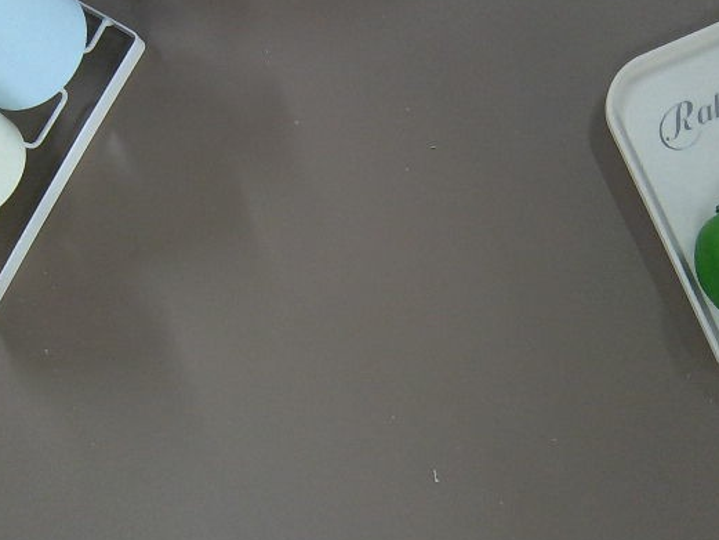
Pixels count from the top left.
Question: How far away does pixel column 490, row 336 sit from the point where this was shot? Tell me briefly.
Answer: Looks like 40.3 centimetres.

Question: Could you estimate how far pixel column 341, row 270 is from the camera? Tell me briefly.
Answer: 41.0 centimetres from the camera.

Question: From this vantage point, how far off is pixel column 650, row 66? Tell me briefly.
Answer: 40.6 centimetres or so.

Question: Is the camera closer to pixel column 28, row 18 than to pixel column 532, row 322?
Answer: yes

